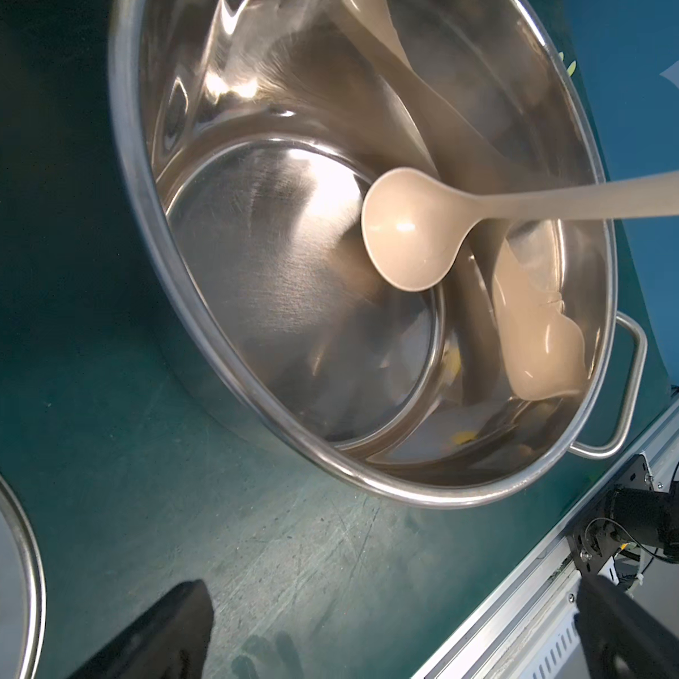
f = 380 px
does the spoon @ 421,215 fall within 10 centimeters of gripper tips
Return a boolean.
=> false
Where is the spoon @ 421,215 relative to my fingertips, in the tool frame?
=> right by 2.1 centimeters, up by 4.8 centimeters and forward by 24.2 centimeters
